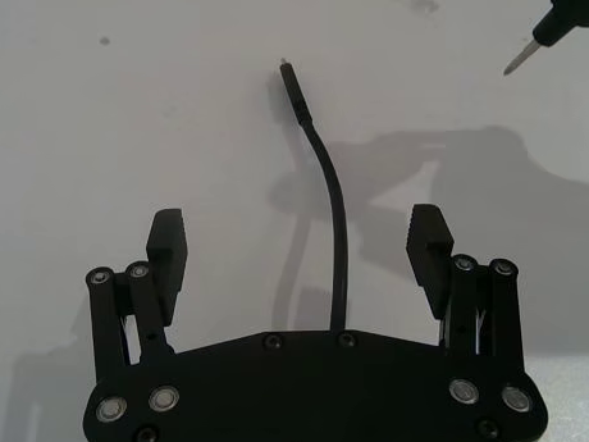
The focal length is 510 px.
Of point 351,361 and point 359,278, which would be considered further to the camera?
point 359,278

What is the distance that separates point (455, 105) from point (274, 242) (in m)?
0.132

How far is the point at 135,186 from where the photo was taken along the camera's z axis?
0.821 ft

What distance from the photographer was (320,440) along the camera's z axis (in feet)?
0.326

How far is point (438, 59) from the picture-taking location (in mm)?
296

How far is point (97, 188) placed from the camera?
25.0 centimetres

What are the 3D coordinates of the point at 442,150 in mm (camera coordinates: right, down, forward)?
(78, -37, 266)

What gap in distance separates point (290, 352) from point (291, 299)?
0.110m

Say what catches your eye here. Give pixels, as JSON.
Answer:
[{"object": "data cable", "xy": [332, 194]}]

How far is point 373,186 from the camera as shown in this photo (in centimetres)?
25.3

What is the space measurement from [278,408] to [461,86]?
23.8cm

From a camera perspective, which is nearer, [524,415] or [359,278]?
[524,415]

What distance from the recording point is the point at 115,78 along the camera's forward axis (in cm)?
27.9

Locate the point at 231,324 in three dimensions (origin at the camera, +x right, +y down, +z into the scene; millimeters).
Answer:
(-28, 45, 222)

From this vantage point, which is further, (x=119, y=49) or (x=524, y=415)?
(x=119, y=49)

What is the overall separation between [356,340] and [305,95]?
0.184 m

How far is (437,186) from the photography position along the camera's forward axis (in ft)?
0.839

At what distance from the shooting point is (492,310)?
5.63 inches
